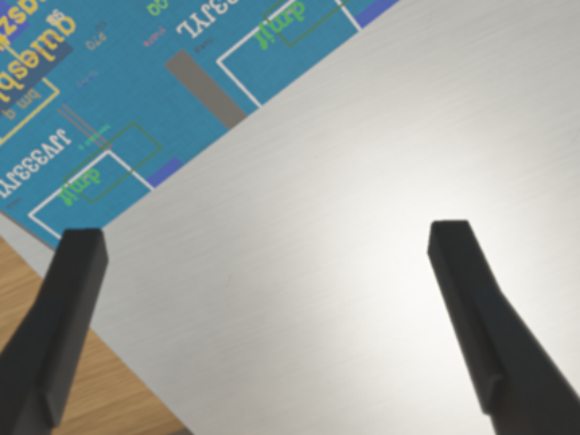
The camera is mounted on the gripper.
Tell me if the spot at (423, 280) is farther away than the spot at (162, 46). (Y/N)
Y.
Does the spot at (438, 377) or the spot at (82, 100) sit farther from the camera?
I think the spot at (438, 377).
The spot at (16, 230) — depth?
I'd estimate 48.9cm.
